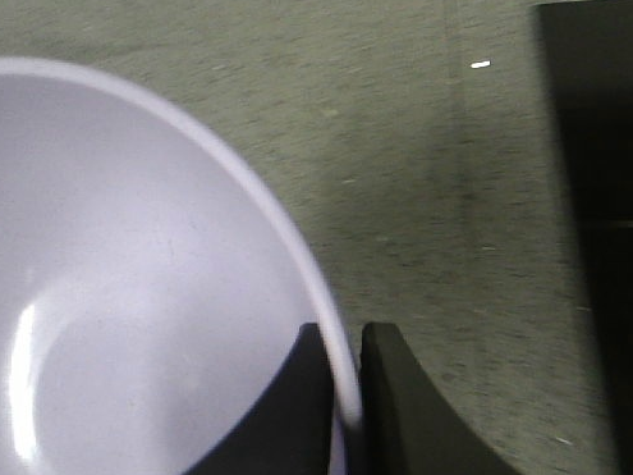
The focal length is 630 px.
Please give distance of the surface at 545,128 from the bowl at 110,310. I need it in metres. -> approximately 0.322 m
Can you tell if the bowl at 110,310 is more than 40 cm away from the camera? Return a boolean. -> false
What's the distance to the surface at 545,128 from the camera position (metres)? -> approximately 0.410 m
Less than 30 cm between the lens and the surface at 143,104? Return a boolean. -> true
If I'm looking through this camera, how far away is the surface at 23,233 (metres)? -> approximately 0.186 m
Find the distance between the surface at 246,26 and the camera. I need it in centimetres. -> approximately 51.3 cm
